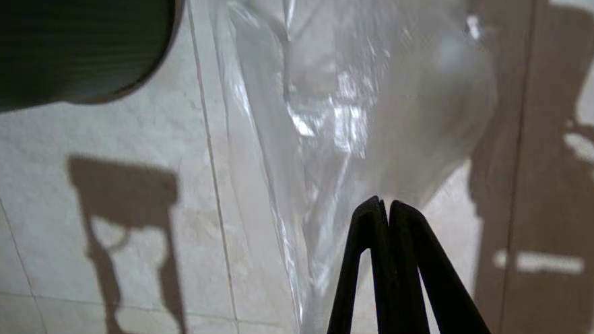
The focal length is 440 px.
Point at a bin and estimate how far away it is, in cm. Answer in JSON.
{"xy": [25, 48], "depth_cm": 27.8}
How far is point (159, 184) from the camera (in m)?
0.481
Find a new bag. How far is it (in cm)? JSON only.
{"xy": [355, 101], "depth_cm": 39.0}
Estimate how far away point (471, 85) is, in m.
0.369
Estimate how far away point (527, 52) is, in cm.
35.1
